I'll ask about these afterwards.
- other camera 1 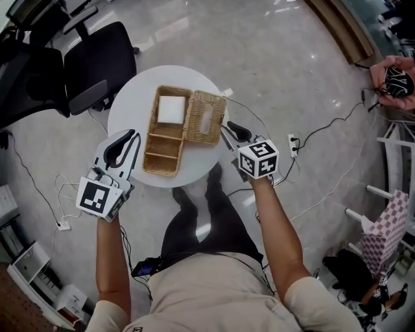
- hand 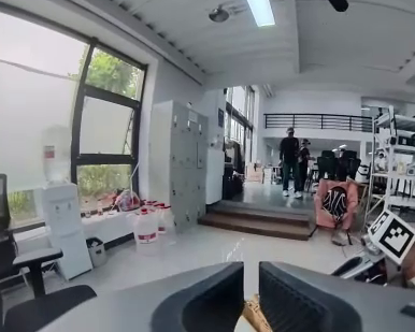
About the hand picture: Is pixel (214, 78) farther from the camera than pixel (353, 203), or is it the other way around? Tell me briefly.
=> Pixel (214, 78) is farther.
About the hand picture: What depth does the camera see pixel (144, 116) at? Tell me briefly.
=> It's 2.51 meters away.
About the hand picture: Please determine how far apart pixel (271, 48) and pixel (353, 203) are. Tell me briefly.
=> Around 2.70 meters, point to point.
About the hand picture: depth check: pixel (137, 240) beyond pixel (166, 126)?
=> nope
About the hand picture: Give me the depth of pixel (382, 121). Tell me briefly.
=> Approximately 1.51 meters.
